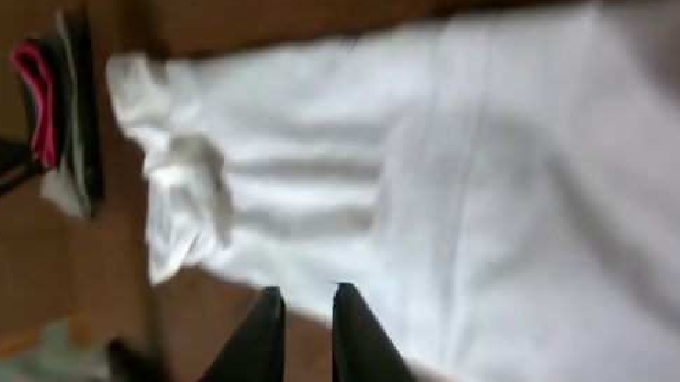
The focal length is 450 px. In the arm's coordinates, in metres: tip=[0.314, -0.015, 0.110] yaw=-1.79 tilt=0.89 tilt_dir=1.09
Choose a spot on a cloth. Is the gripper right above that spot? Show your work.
Cloth: pixel (495, 186)
Where the gripper would land: (553, 204)
Gap right in the picture: about -0.024 m
Gap up in the picture: about 0.002 m
Picture right, in the arm's axes = (cos(yaw), sin(yaw)) = (cos(-1.79), sin(-1.79)) = (-0.217, -0.976)
Picture up, in the arm's axes = (-sin(yaw), cos(yaw)) = (0.976, -0.217)
Move = gap right * picture right + gap up * picture up = -0.024 * (-0.217, -0.976) + 0.002 * (0.976, -0.217) = (0.007, 0.023) m
Goal = tip + move = (0.314, -0.015) + (0.007, 0.023) = (0.321, 0.008) m
Distance to move = sqrt(0.007^2 + 0.023^2) = 0.024 m
Lined up (within 0.02 m)? 0.024 >= 0.02, so no
